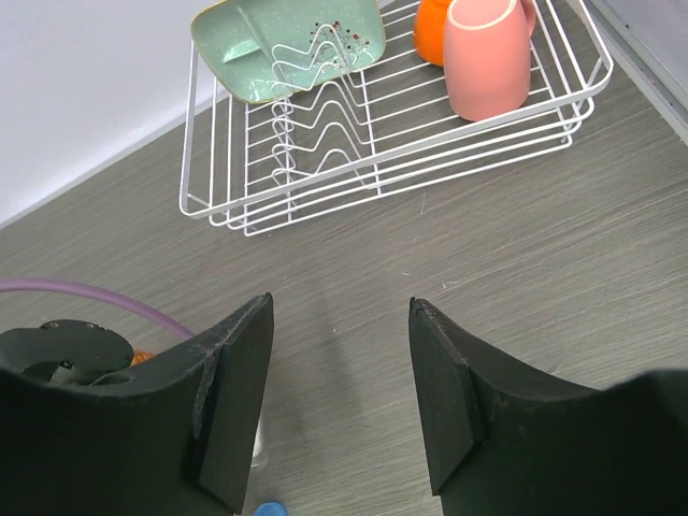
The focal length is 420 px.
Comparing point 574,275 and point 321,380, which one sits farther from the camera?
point 321,380

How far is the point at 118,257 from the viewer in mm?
613

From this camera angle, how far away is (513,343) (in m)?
0.38

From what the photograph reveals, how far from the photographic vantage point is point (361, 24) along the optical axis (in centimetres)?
49.5

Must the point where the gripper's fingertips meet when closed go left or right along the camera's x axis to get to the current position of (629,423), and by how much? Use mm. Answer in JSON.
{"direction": "right", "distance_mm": 30}

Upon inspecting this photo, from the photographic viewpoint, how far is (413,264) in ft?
1.44

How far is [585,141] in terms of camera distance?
0.41 metres

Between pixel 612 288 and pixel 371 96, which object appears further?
pixel 371 96

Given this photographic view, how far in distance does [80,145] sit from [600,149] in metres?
0.75

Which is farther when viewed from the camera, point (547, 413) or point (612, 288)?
point (612, 288)

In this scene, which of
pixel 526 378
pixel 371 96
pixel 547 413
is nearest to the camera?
pixel 547 413

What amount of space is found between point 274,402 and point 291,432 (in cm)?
3.7

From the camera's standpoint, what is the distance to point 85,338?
9.89 inches

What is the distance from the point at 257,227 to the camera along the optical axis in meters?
0.53

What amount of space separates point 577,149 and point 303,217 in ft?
0.99

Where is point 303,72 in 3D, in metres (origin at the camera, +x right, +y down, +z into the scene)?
(-0.054, -0.239, 0.542)

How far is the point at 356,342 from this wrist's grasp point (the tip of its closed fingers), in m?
0.29

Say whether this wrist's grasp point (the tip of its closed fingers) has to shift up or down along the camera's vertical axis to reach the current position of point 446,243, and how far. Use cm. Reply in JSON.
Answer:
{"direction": "up", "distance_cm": 3.2}

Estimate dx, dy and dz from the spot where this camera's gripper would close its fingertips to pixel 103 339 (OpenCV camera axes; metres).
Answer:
(-0.147, 0.033, 0.109)

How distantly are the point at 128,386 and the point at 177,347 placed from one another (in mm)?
27

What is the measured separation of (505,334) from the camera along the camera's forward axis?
1.258 ft

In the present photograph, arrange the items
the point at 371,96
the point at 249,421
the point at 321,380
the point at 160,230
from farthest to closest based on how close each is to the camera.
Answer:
the point at 160,230, the point at 371,96, the point at 321,380, the point at 249,421

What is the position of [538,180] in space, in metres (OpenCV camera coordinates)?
(0.193, -0.078, 0.420)

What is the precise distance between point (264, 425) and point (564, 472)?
43.1 centimetres

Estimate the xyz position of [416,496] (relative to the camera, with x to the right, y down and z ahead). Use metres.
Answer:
(0.062, 0.209, 0.366)

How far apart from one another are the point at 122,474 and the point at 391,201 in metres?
0.43

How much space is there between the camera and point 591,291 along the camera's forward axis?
36.9 cm
